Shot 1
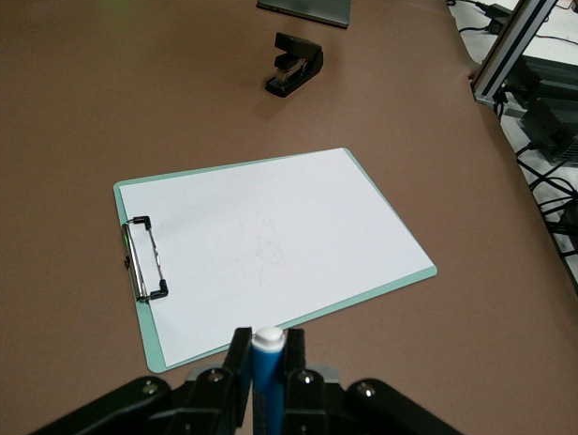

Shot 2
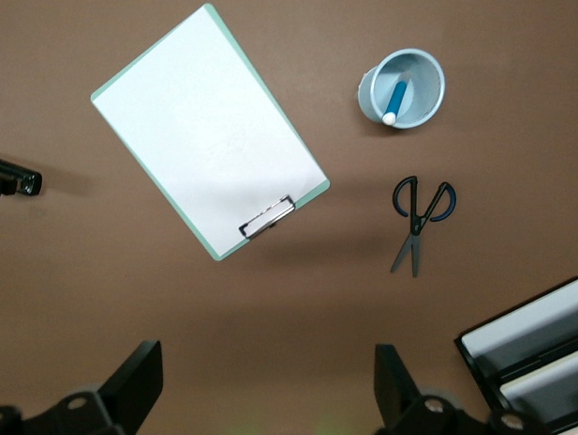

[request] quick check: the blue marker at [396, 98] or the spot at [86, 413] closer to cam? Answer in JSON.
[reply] {"result": "spot at [86, 413]"}
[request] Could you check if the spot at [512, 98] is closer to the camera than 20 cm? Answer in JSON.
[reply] {"result": false}
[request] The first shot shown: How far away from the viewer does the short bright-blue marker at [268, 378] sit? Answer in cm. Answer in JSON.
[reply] {"result_cm": 14.4}
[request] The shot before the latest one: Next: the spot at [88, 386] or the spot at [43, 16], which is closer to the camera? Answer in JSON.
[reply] {"result": "spot at [88, 386]"}
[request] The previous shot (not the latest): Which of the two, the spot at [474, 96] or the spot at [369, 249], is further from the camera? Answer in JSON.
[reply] {"result": "spot at [474, 96]"}
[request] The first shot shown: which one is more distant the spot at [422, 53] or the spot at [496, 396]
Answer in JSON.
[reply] {"result": "spot at [422, 53]"}
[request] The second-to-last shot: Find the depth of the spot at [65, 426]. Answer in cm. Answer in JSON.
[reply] {"result_cm": 9.5}
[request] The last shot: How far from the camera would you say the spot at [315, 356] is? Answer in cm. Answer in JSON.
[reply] {"result_cm": 62.7}
